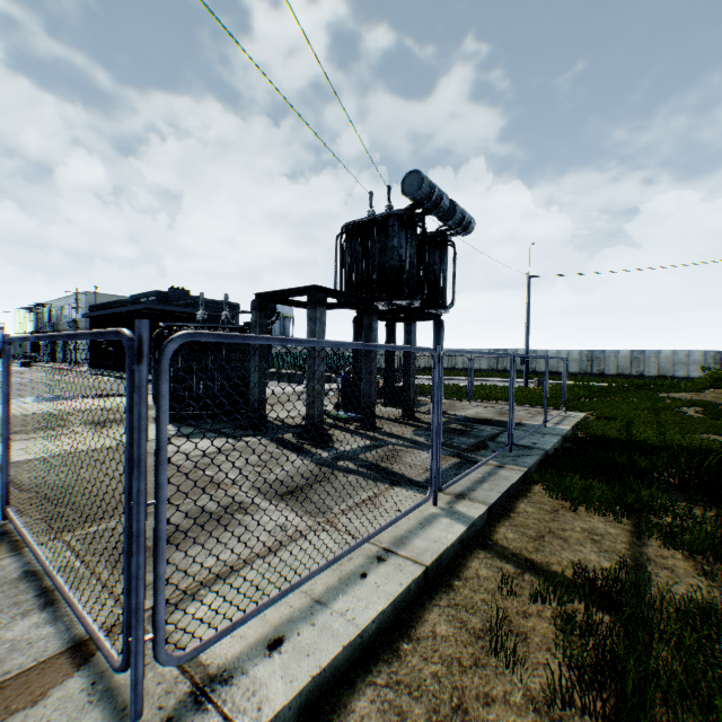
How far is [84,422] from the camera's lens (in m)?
10.2

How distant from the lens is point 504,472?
656cm

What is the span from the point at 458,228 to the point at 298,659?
1304cm

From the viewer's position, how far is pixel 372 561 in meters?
3.61

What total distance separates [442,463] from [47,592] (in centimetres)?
582

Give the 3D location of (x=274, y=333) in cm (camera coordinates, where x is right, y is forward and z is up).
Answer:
(-1648, 6894, 528)

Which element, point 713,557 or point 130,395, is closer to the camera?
point 130,395

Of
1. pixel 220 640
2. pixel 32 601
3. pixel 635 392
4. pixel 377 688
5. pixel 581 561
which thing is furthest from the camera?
pixel 635 392

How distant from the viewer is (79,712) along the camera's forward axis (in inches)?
80.3

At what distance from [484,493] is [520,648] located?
2.79 metres

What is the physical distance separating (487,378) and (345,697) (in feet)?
124

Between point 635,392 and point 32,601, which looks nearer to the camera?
point 32,601

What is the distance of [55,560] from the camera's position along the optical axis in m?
3.51

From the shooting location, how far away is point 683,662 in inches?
94.6

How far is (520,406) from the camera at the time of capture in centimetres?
1617

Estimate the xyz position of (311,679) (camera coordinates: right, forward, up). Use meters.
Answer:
(-0.31, 2.30, -2.03)

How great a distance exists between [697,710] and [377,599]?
6.97 ft

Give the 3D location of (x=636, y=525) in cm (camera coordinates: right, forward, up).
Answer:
(377, 493, -224)

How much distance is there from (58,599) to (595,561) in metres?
5.20

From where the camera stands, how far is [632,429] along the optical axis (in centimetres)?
1066

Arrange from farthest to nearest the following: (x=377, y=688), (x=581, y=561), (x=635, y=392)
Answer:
1. (x=635, y=392)
2. (x=581, y=561)
3. (x=377, y=688)

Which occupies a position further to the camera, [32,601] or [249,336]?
[32,601]

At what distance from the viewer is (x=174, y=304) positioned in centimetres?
3728
